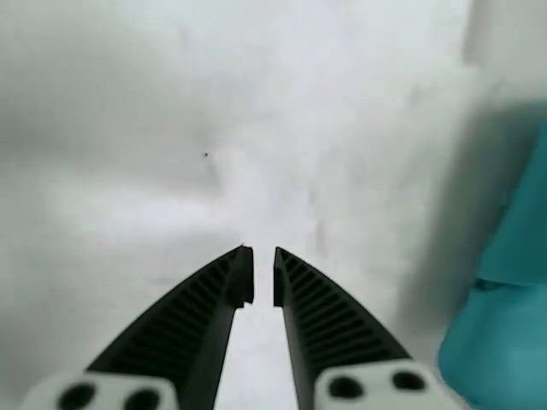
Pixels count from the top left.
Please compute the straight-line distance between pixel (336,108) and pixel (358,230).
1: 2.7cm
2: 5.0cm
2
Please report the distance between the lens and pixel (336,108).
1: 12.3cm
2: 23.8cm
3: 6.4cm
1
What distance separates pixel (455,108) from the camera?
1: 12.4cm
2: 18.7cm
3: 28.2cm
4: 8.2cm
1
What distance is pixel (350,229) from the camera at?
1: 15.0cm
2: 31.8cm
1
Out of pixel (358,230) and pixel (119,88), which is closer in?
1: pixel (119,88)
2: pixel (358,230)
1
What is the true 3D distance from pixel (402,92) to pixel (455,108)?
1.9cm
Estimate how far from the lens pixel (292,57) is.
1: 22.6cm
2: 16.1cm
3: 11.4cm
3
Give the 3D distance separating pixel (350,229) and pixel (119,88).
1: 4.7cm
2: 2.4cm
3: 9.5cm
3
